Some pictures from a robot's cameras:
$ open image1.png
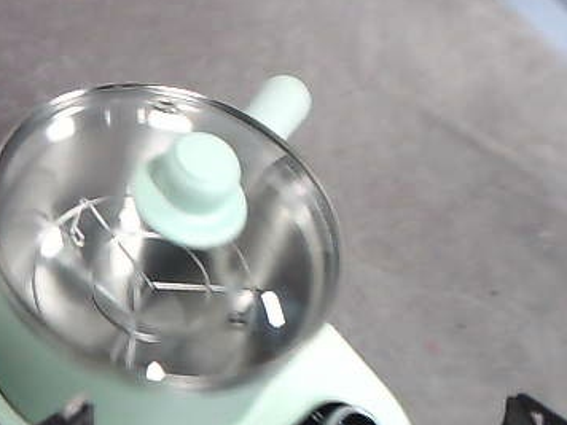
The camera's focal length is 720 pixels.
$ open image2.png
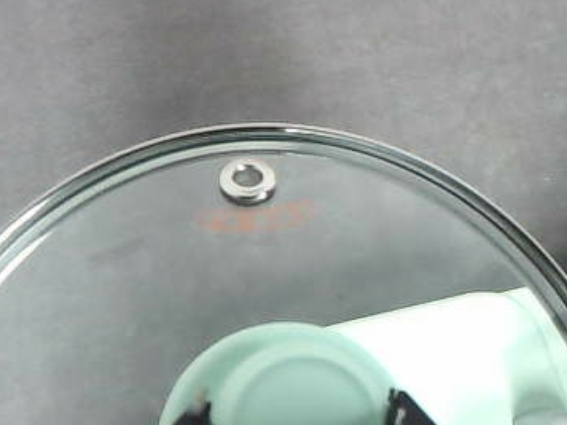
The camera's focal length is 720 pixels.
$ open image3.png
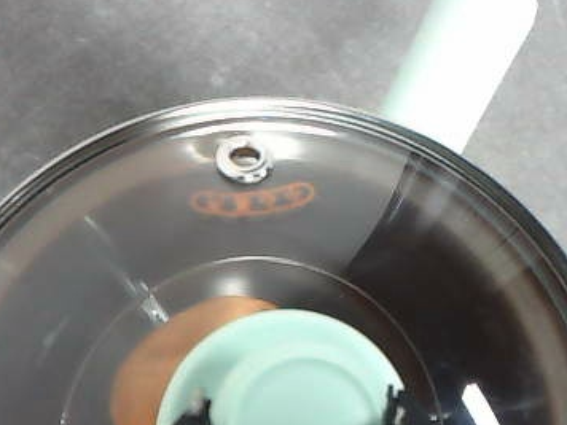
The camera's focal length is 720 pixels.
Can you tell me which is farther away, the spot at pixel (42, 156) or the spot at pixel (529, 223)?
The spot at pixel (42, 156)

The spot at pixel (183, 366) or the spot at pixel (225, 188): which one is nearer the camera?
The spot at pixel (183, 366)

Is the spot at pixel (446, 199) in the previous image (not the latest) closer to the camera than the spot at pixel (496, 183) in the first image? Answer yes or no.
Yes

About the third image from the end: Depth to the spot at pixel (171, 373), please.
28.5 cm

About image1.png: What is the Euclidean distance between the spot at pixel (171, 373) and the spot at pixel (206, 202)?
6.9 cm

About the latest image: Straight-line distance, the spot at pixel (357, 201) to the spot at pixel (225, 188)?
3.3 cm

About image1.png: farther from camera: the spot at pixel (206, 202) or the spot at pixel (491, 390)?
The spot at pixel (491, 390)

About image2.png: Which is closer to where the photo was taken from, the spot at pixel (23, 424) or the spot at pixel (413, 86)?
The spot at pixel (23, 424)

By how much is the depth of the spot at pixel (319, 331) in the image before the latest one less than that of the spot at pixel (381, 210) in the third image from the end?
46.2 cm

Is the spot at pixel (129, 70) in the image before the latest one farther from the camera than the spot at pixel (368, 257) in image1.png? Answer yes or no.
No

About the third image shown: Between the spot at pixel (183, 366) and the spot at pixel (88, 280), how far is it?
5.3 cm

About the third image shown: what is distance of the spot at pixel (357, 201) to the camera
17.9 cm

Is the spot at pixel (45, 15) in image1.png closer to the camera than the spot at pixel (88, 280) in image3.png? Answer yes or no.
No

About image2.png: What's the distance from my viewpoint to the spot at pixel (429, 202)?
17.6 cm

